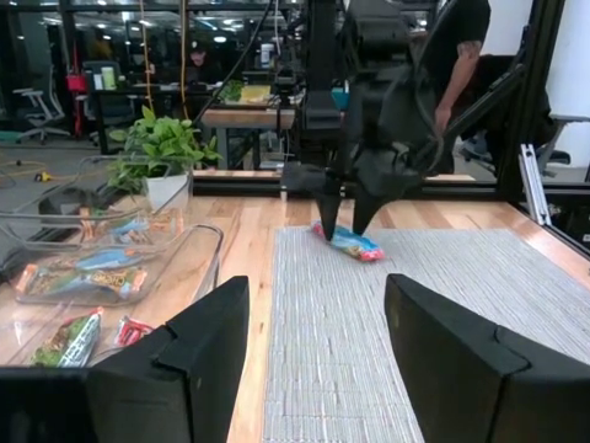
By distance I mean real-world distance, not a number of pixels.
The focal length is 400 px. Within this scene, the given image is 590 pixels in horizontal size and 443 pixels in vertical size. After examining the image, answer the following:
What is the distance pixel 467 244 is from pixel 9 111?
17.750 ft

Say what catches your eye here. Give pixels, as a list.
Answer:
- person (456, 55)

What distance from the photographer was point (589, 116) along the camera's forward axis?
310.5 cm

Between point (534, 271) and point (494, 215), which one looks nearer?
point (534, 271)

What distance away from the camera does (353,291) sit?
1.473ft

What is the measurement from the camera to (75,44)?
414.7 cm

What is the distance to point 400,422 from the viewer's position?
283 mm

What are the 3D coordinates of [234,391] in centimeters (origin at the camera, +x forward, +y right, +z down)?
(8.8, -1.4, 3.8)

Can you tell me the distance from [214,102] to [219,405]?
2.275 m

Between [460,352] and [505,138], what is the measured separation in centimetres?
75.5

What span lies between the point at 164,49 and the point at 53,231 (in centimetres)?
417.7

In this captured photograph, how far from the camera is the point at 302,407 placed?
0.966 ft

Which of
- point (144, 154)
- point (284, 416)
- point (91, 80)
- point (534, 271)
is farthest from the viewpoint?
point (91, 80)

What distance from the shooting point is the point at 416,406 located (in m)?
0.088

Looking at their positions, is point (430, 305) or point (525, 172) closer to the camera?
point (430, 305)

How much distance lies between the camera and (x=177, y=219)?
0.638 m

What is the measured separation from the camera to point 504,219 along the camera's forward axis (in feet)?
2.189

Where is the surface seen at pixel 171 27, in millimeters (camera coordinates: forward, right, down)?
(4099, -1287, -2013)
